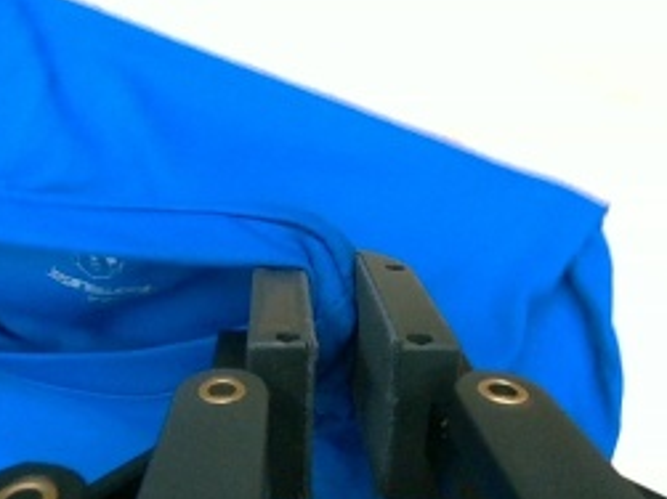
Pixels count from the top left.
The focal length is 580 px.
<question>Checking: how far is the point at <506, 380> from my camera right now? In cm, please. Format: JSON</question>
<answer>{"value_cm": 7.5}</answer>
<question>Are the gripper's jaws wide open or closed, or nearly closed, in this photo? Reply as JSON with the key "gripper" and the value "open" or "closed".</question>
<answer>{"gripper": "closed"}</answer>
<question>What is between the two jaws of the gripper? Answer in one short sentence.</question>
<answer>Part of the blue fabric is between the gripper's jaws.</answer>
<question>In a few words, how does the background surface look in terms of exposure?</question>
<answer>Very bright, overexposed</answer>
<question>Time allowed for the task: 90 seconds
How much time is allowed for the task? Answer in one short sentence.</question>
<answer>The time allowed for the task is 90 seconds.</answer>
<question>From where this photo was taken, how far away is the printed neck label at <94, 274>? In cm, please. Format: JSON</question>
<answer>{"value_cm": 14.6}</answer>
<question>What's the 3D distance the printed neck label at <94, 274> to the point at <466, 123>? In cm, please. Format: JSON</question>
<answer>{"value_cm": 14.9}</answer>
